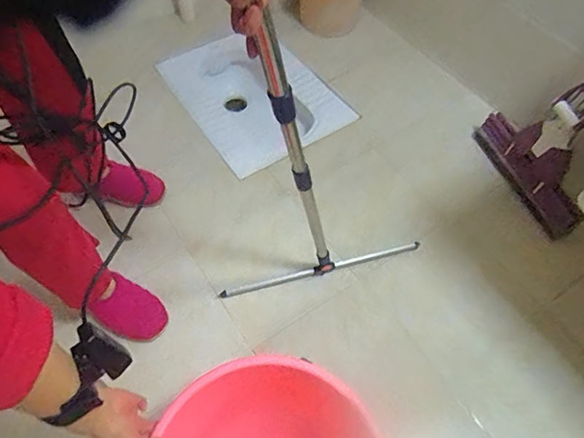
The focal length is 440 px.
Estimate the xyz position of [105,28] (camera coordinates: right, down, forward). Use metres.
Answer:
(-0.636, -0.650, 1.510)

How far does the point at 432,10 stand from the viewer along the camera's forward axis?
1.370m

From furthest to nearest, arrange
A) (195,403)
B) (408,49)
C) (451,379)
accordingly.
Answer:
(408,49) > (451,379) > (195,403)

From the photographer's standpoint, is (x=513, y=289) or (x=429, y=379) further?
(x=513, y=289)

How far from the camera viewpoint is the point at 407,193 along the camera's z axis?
1.197 metres

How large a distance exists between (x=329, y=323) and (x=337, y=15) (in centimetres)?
97.8

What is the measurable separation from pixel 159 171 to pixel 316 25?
2.287ft

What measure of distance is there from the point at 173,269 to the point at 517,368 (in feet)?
2.531

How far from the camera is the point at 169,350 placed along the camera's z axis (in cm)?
93.0

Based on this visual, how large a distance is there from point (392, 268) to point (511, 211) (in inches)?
14.14

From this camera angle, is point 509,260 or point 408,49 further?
point 408,49

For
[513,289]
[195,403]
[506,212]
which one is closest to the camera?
[195,403]

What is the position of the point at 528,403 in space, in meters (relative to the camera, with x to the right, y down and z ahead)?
(0.468, 0.365, 0.875)

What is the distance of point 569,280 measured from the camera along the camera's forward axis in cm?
99.1

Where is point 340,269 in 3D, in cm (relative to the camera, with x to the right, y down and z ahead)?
(11.2, 11.7, 102.4)

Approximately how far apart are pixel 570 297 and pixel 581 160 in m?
0.303

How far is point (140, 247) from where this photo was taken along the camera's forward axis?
1.030 m

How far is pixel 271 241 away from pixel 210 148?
0.341 metres

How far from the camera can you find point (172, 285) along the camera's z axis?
0.989 m

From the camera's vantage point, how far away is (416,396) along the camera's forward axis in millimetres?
897

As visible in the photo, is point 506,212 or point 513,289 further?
point 506,212

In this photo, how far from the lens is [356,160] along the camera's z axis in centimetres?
125.3

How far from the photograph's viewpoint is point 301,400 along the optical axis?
2.675 feet
